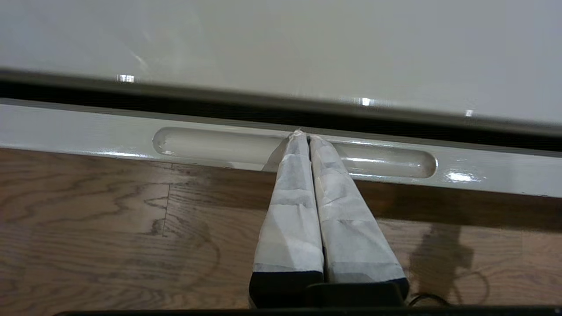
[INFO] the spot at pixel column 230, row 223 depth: 0.547 m.
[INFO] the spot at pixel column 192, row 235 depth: 0.548 m.
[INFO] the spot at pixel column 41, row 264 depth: 0.533 m.
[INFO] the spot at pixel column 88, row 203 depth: 0.543 m.
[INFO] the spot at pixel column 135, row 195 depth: 0.544 m.
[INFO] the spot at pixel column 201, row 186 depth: 0.545 m.
